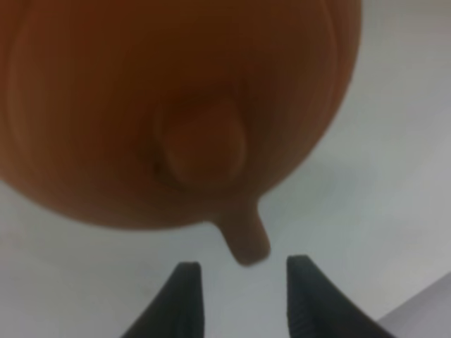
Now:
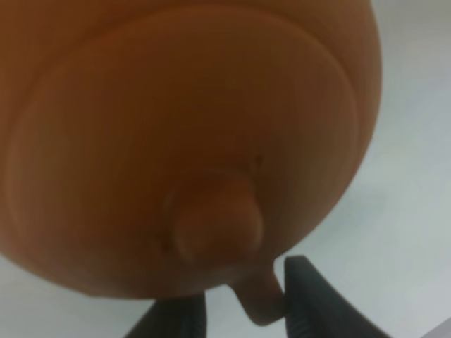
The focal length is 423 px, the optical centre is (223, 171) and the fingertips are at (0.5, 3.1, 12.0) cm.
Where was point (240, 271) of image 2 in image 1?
[225, 203]
